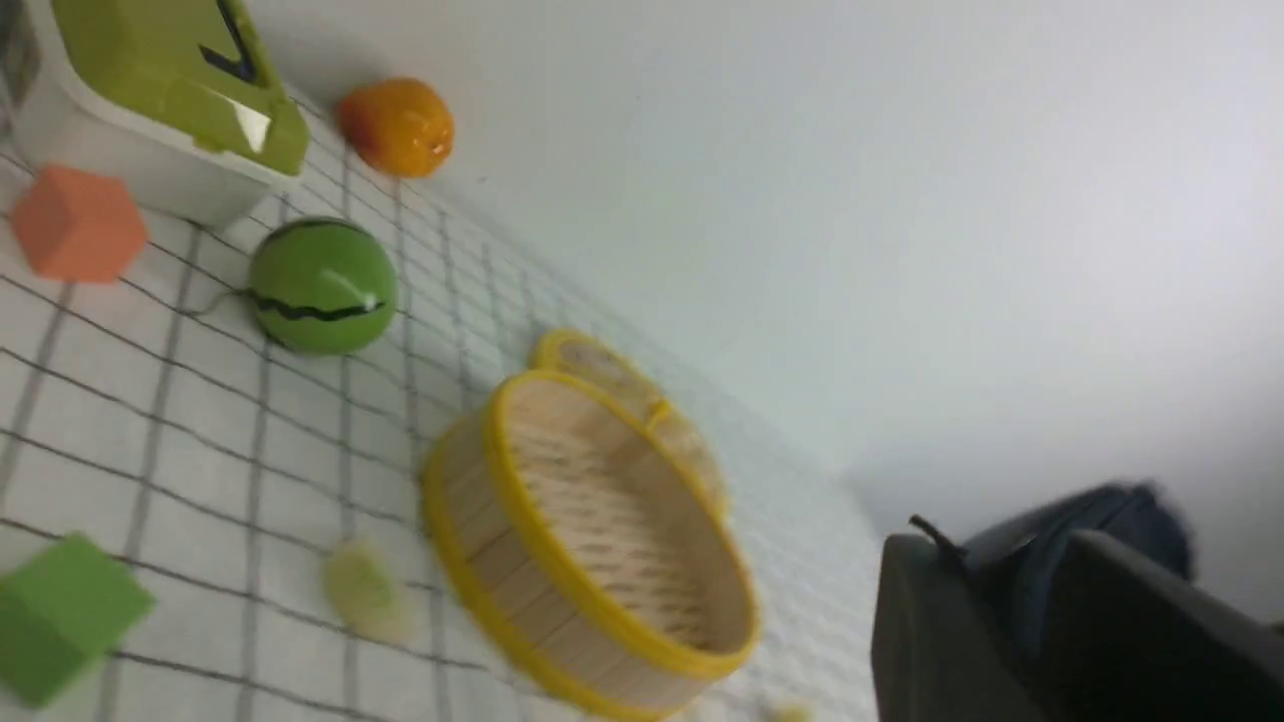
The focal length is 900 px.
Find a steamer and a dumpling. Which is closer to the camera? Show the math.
Steamer: pixel (502, 593), depth ≈ 46.9 cm
Dumpling: pixel (366, 593), depth ≈ 42.5 cm
Comparison: 42.5 < 46.9
Closer to the camera: dumpling
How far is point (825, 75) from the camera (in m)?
0.81
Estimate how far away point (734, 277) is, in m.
0.94
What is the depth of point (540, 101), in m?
0.77
